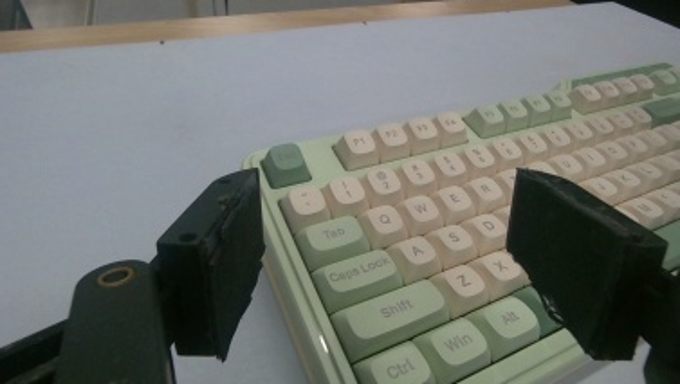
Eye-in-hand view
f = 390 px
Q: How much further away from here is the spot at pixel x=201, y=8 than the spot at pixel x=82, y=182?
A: My estimate is 48.3 inches.
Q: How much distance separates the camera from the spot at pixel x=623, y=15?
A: Estimated at 20.1 inches.
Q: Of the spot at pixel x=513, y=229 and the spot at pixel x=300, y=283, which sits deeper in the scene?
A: It's the spot at pixel x=300, y=283.
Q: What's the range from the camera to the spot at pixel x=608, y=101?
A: Roughly 10.0 inches from the viewpoint.
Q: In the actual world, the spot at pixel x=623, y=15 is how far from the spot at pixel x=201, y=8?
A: Roughly 53.7 inches.
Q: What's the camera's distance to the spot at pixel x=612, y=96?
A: The depth is 10.0 inches.
